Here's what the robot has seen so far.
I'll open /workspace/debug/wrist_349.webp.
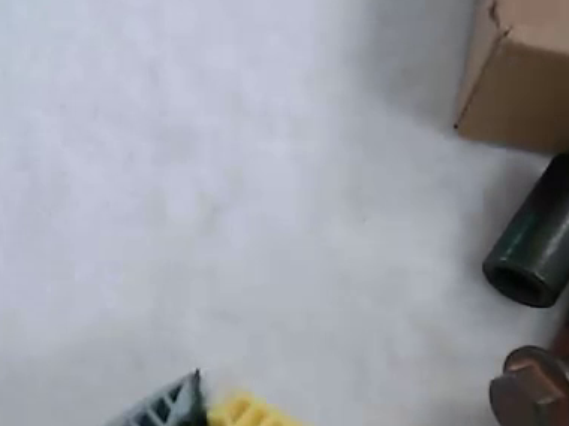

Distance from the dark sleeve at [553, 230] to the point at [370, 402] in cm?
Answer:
around 5.9 centimeters
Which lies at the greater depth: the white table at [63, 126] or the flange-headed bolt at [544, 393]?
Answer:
the white table
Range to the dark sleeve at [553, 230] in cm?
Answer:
around 16.3 centimeters
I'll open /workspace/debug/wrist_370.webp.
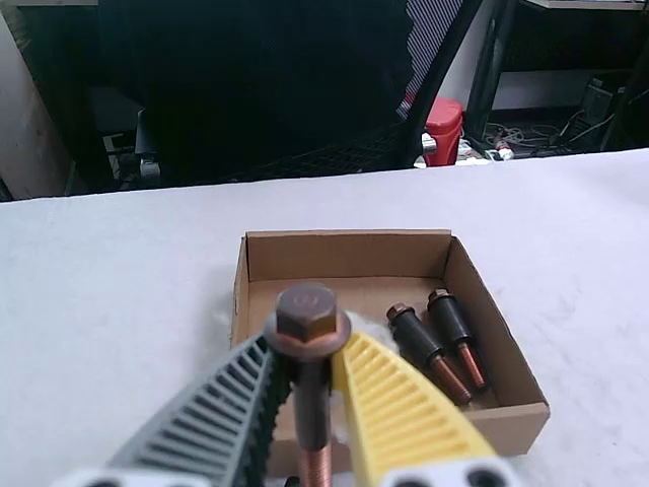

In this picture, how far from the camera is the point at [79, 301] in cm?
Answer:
around 34.3 centimeters
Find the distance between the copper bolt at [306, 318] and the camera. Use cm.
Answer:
around 11.0 centimeters
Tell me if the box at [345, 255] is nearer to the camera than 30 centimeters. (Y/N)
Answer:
N
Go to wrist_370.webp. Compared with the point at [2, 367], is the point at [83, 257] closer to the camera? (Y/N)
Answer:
N
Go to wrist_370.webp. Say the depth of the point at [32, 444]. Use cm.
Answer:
around 25.9 centimeters
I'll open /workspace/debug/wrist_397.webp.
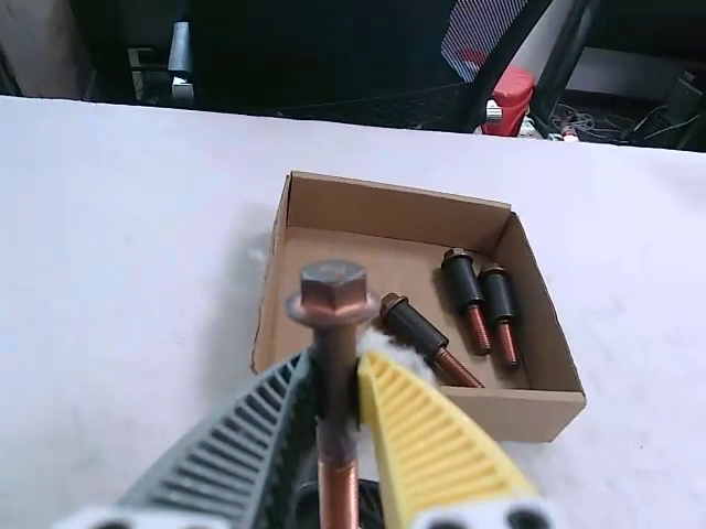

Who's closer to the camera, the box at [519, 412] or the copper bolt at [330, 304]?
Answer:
the copper bolt
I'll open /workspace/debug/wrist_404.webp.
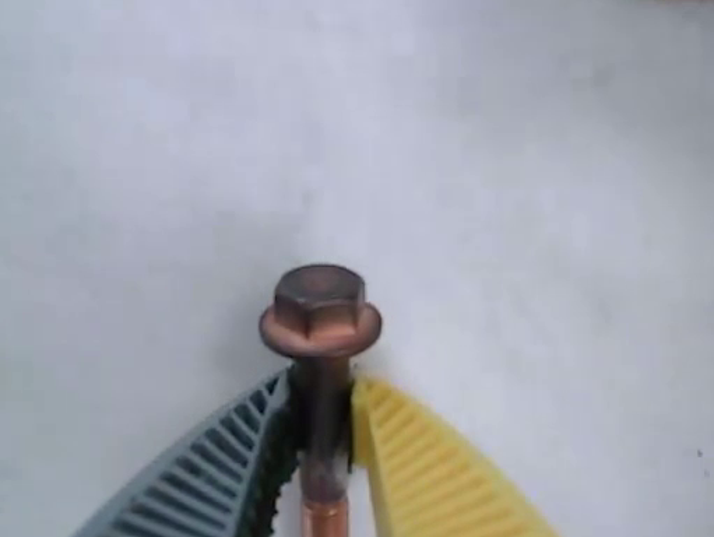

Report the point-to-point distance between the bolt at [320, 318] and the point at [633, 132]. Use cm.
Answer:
around 7.3 centimeters
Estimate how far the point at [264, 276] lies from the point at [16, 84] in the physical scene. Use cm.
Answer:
around 6.5 centimeters
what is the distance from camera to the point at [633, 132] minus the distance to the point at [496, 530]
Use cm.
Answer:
around 3.9 centimeters
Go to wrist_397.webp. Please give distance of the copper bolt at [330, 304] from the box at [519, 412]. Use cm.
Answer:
around 17.0 centimeters
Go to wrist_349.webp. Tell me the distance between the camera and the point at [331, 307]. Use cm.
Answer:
around 17.0 centimeters
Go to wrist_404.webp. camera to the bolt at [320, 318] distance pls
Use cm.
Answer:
around 10.8 centimeters
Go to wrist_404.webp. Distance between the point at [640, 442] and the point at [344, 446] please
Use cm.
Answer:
around 6.5 centimeters
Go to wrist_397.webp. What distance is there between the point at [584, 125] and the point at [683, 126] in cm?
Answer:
around 35.2 centimeters
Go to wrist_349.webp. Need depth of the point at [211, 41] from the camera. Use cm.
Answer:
around 20.4 centimeters
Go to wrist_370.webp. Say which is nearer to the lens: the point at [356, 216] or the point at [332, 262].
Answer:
the point at [332, 262]
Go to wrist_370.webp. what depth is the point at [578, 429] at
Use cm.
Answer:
around 27.4 centimeters
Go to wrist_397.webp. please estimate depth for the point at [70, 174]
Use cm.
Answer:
around 37.2 centimeters
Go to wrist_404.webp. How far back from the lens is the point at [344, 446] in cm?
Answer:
around 12.2 centimeters
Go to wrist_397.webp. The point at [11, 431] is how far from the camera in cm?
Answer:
around 22.9 centimeters
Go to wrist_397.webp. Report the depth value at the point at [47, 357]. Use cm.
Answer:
around 26.0 centimeters
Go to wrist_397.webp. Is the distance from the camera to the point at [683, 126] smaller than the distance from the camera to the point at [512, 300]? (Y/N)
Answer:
N
